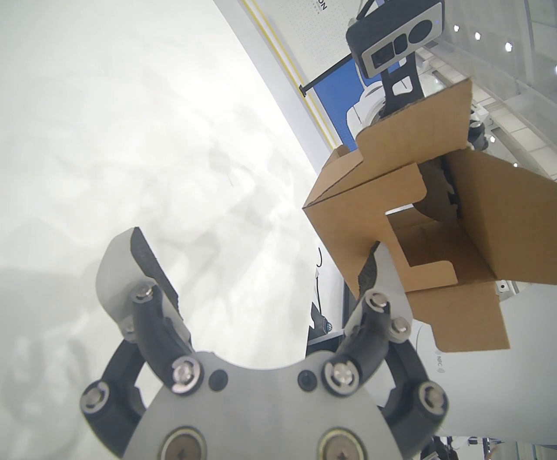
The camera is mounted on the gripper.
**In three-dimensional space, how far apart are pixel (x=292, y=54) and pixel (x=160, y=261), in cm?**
298.3 centimeters.

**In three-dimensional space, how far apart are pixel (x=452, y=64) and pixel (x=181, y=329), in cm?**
756.8 centimeters.

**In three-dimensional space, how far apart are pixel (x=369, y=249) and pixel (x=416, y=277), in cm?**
3.3 centimeters.

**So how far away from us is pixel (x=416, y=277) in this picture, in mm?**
121 millimeters.

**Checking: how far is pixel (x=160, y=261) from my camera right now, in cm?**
21.3 centimeters.

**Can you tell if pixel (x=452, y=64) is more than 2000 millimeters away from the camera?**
Yes.

